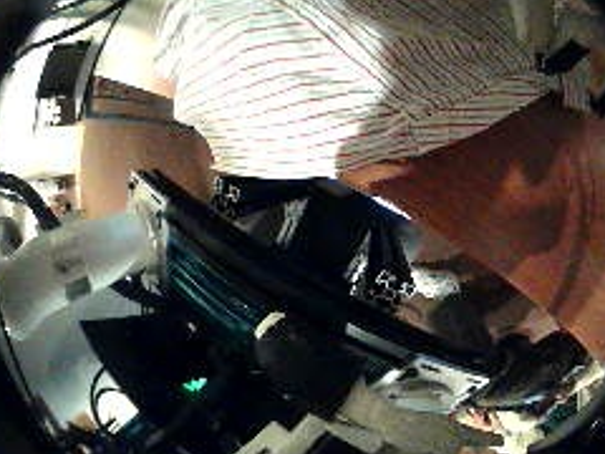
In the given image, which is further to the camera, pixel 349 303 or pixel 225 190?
pixel 225 190

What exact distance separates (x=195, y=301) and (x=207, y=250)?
0.350 ft

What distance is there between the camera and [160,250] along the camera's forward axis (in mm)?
248

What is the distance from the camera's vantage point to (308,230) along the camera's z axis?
58.0 centimetres

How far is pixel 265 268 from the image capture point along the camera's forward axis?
0.658 ft

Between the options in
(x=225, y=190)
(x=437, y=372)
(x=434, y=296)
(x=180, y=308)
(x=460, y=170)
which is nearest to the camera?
(x=460, y=170)

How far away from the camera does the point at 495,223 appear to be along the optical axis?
64mm

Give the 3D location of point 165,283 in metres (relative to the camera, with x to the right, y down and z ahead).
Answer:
(-0.236, 0.099, 0.282)

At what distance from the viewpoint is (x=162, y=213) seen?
0.229 meters

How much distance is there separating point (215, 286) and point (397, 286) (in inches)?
8.76

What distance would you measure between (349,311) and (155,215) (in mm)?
283

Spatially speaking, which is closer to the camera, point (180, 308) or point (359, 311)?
point (359, 311)

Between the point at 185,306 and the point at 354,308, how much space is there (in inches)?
10.81

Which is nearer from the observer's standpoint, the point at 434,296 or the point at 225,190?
the point at 225,190

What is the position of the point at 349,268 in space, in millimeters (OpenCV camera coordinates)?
(140, 128, 561)

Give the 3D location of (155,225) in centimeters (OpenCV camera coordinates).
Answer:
(-21.4, 0.1, 23.7)

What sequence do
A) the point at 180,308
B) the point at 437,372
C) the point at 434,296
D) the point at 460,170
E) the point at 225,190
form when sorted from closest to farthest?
1. the point at 460,170
2. the point at 437,372
3. the point at 225,190
4. the point at 180,308
5. the point at 434,296

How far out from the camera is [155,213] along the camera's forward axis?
23.4cm

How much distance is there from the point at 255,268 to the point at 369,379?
0.190 m

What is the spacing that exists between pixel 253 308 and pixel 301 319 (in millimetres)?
62

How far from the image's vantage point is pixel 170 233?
238mm

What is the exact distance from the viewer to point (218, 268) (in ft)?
0.724

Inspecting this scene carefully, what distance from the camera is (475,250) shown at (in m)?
0.072
